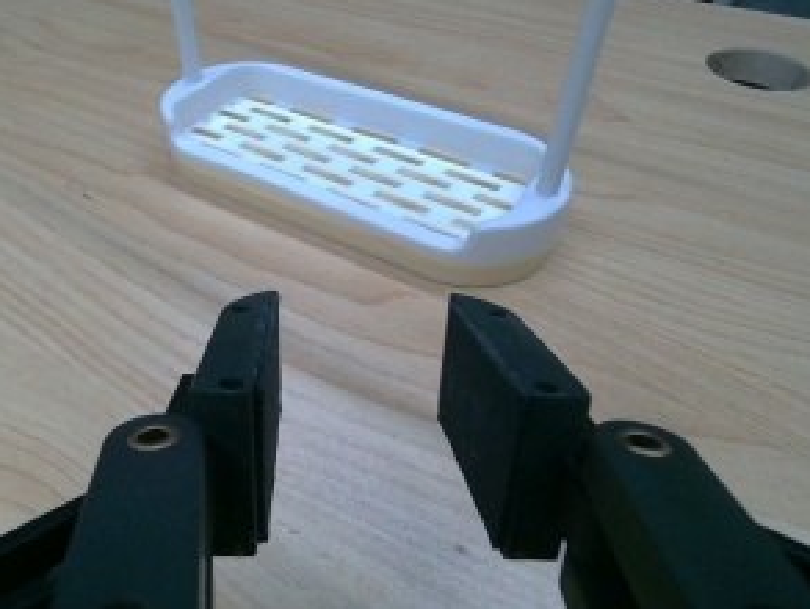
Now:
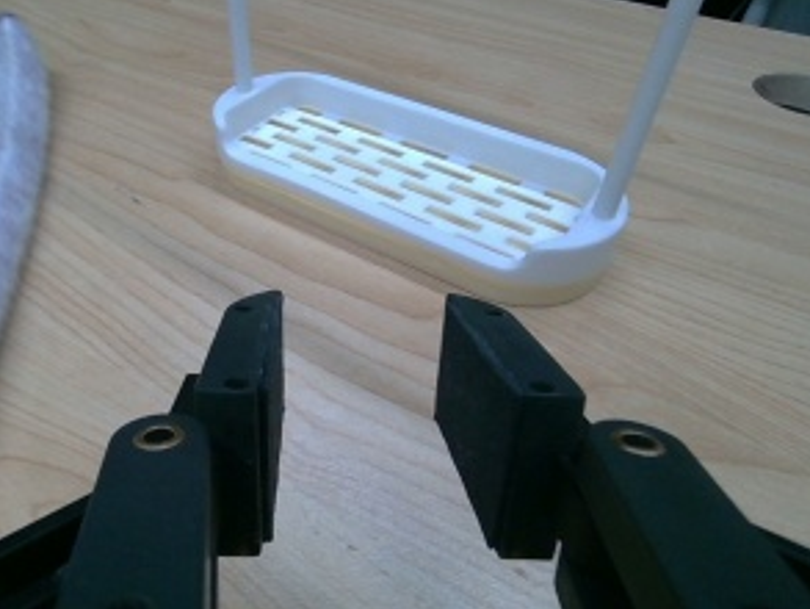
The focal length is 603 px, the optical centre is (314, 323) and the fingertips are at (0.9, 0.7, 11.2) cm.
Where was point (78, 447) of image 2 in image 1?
[21, 443]
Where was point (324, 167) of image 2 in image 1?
[275, 156]
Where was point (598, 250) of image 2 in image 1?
[543, 227]
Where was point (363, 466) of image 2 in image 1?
[309, 452]
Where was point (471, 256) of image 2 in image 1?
[418, 238]
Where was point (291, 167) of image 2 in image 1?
[241, 157]
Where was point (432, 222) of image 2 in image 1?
[380, 207]
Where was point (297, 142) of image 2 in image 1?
[247, 132]
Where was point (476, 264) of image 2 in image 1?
[424, 246]
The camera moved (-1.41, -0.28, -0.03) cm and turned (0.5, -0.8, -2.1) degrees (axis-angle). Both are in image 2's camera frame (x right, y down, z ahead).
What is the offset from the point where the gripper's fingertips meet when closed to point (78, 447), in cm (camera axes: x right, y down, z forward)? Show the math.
Match in image 1: (21, 443)
Lens distortion: small
Without the rotation = (21, 443) rotated by (-0.5, 0.8, 2.1) degrees = (27, 437)
Disparity in x = 27 - 78 = -51 px
Pixels from centre = 27 - 314 = -287 px
Depth = (focal length × move right - pixels from centre × move ahead) / disparity = (603 × (-1.41) - (-287) × (-0.03)) / (-51) = (-850.23 - 8.61) / (-51) = -858.84 / (-51) = 16.8 cm
Right of the camera = (x - centre x) × depth / focal length = (78 - 314) × 16.8 / 603 = -6.6 cm
Down from the camera = (y - centre y) × depth / focal length = (447 - 323) × 16.8 / 603 = 3.5 cm
Offset = (right, down, depth) - fingertips = (-6.6, 3.5, 16.8) - (0.9, 0.7, 11.2) = (-7.5, 2.8, 5.6) cm
Would closing now pinch that exact spot? no
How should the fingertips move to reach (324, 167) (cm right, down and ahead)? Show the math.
Match in image 1: (275, 156)
Lens distortion: small
Without the rotation = (275, 156) rotated by (-0.5, 0.8, 2.1) degrees = (290, 161)
Disparity in x = 290 - 324 = -34 px
Pixels from centre = 290 - 314 = -24 px
Depth = (focal length × move right - pixels from centre × move ahead) / disparity = (603 × (-1.41) - (-24) × (-0.03)) / (-34) = (-850.23 - 0.72) / (-34) = -850.95 / (-34) = 25.0 cm
Right of the camera = (x - centre x) × depth / focal length = (324 - 314) × 25.0 / 603 = 0.4 cm
Down from the camera = (y - centre y) × depth / focal length = (167 - 323) × 25.0 / 603 = -6.5 cm
Offset = (right, down, depth) - fingertips = (0.4, -6.5, 25.0) - (0.9, 0.7, 11.2) = (-0.5, -7.2, 13.8) cm
Would closing now pinch that exact spot? no
